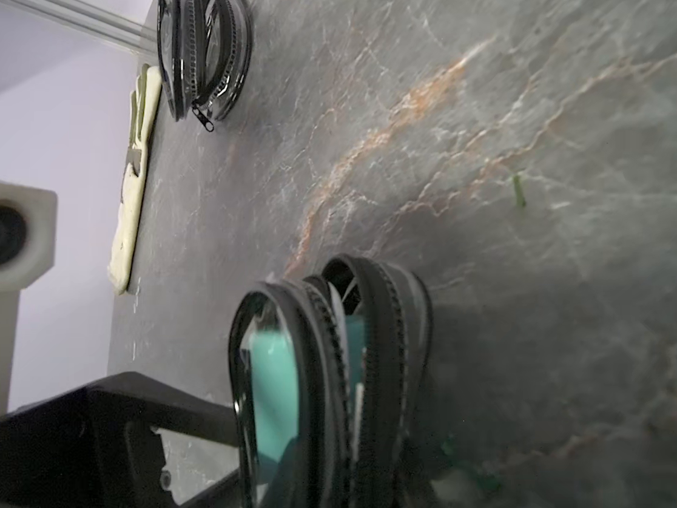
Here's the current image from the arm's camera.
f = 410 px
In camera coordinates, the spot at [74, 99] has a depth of 63 cm.
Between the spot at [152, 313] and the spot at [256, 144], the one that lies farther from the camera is the spot at [152, 313].
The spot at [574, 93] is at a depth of 9 cm.
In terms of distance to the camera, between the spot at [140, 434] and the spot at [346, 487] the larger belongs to the spot at [140, 434].
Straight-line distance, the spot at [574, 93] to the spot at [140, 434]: 16 cm.
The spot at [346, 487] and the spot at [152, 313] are 36 cm apart.
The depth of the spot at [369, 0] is 16 cm.
